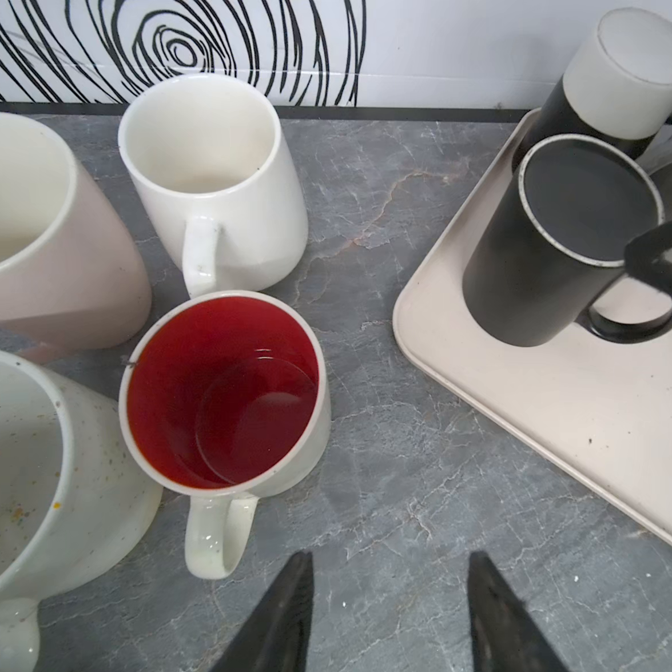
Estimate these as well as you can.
1. Pushing the black mug at (547, 255) leftward: does that bring it nearer the image centre?
yes
2. In the camera view, which side of the black mug at (547, 255), left or right, faces away from the gripper?
right
